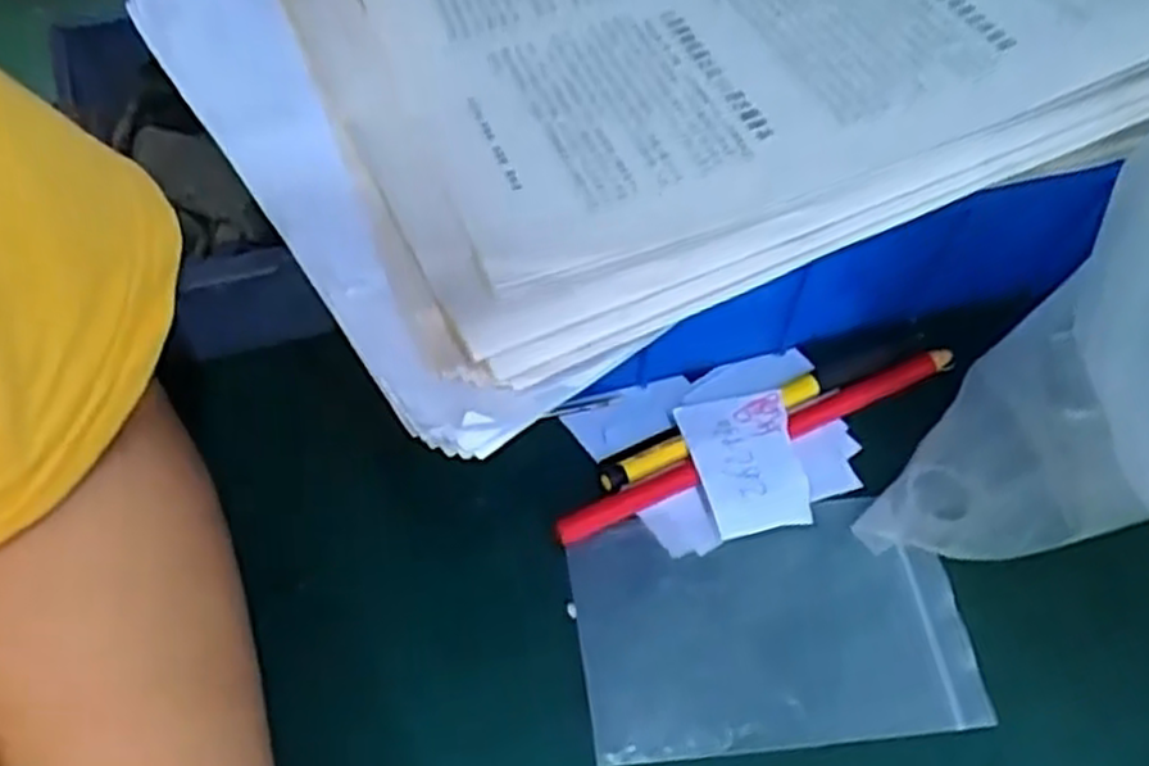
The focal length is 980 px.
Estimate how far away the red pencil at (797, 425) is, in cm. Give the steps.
Edge pixels: (557, 535), (949, 353)
Real size across the view ≈ 15.4 cm
Size in pixels = √((949 - 557)² + (535 - 353)²) = 432 px
Distance from the camera = focal length · real size / size in pixels = 980 · 15.4 / 432 = 34.9 cm
